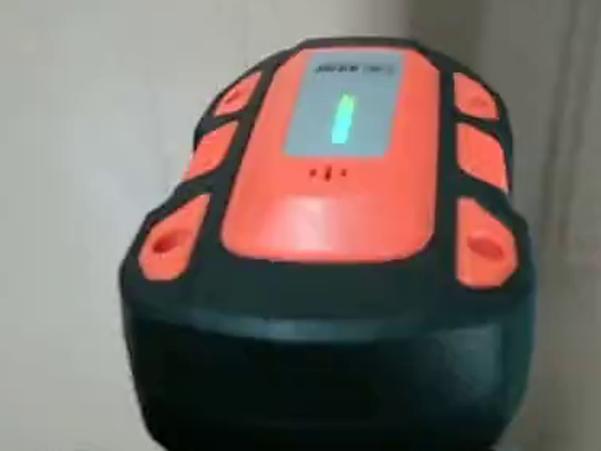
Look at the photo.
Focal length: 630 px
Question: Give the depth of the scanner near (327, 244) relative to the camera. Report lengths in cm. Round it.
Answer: 8 cm

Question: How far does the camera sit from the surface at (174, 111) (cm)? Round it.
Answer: 45 cm

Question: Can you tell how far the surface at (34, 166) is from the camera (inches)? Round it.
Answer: 18 in

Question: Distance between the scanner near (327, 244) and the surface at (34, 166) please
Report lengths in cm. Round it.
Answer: 43 cm

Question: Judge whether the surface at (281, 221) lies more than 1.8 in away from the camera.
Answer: yes

